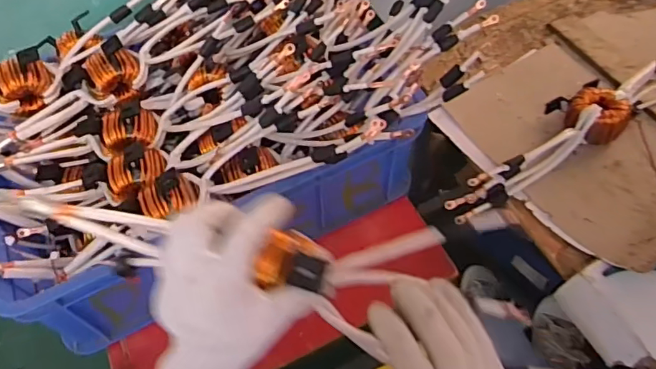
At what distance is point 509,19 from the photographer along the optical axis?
0.992 m

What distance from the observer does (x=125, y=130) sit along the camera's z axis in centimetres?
67.8

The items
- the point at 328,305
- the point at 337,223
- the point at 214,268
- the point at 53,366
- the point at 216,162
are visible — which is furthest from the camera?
the point at 53,366

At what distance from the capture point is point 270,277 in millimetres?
389

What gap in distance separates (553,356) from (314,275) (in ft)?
3.298

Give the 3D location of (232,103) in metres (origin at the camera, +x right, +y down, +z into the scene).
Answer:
(-0.134, -0.112, 0.682)

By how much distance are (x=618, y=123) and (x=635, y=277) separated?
252mm

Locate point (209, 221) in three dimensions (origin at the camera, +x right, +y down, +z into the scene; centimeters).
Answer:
(-8.4, 2.5, 34.7)

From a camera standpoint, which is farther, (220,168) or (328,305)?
(220,168)

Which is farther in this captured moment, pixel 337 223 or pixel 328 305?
pixel 337 223

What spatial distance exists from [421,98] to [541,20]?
0.470 metres

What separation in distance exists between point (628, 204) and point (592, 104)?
0.531 feet

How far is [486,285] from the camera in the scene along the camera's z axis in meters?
1.356

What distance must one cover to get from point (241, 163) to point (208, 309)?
33.5cm

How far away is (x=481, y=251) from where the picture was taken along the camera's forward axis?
1375mm

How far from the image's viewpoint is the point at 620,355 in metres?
0.668

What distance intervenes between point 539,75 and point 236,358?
78.7 cm

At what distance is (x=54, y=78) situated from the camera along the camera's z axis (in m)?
0.721

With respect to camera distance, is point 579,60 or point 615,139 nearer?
point 615,139

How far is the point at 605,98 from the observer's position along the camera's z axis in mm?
816

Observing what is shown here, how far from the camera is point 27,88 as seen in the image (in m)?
0.690

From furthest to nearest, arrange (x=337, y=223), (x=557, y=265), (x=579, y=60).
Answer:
1. (x=579, y=60)
2. (x=337, y=223)
3. (x=557, y=265)

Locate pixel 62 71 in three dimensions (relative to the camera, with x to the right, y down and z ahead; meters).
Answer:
(-0.409, -0.173, 0.733)
